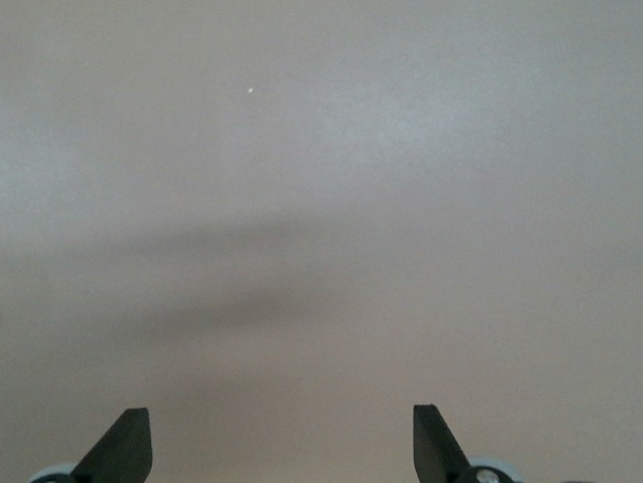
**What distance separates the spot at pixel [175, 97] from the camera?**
Around 21.5 inches.

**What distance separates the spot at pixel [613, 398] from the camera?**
Around 23.6 inches.

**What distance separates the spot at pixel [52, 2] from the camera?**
Around 20.9 inches.

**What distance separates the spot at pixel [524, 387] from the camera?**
Around 23.5 inches.

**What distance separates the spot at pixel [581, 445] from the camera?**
Around 24.0 inches.

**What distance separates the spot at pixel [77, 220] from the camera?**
Around 22.5 inches.

